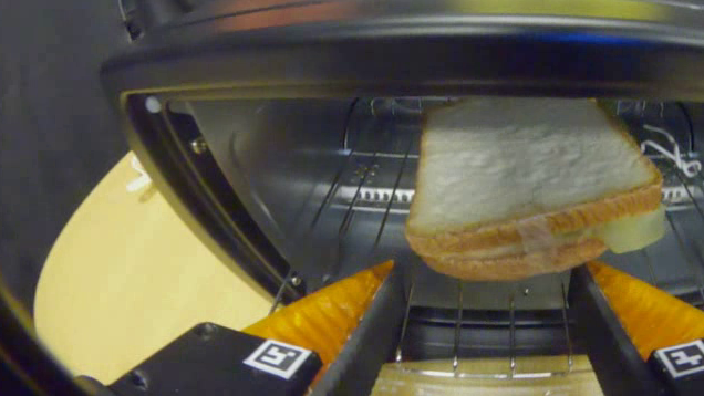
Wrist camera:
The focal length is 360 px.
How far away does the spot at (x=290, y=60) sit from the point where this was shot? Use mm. Around 62 millimetres.
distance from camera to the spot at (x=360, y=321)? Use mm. That's 115 millimetres.
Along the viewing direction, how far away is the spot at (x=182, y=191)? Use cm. Roughly 12.0 centimetres from the viewpoint.
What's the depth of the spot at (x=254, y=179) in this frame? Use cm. I'd estimate 14.6 centimetres.
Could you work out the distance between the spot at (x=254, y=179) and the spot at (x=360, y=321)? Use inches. Around 2.9 inches, point to point.
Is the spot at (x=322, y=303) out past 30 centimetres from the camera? no
